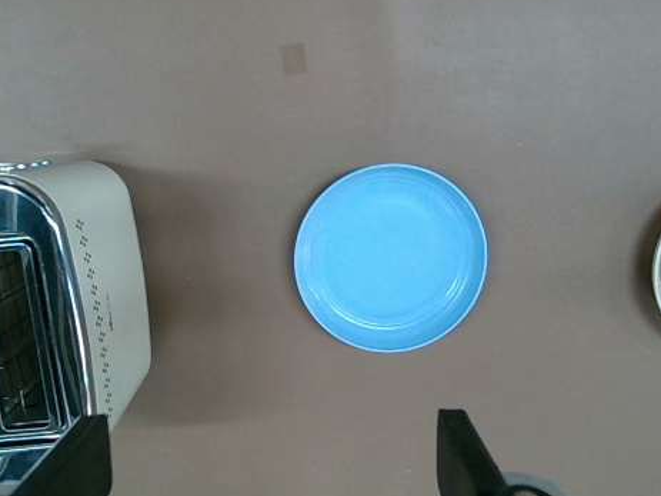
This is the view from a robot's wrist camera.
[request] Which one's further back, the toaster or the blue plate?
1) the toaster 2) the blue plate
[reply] 2) the blue plate
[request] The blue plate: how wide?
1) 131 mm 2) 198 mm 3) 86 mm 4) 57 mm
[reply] 2) 198 mm
